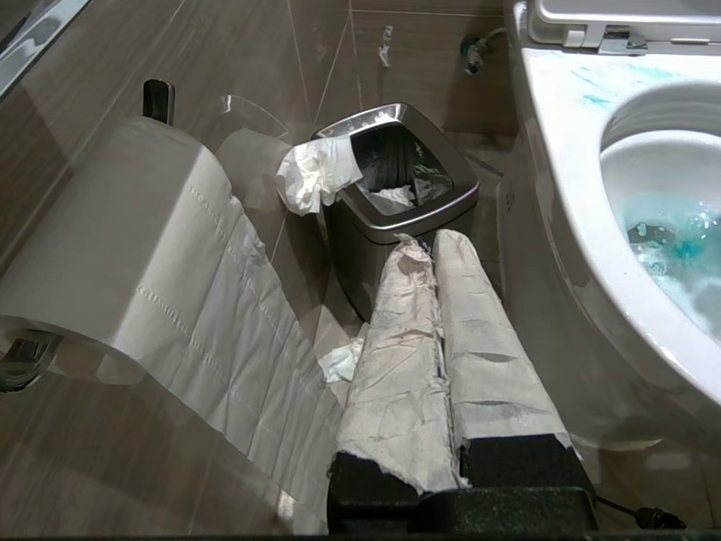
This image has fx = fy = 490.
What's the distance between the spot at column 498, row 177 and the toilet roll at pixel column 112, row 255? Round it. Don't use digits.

Thirty-eight inches

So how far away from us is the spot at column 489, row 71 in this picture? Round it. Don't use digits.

Thirty-nine inches

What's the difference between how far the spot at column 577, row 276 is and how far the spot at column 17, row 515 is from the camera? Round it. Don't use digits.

Seven inches

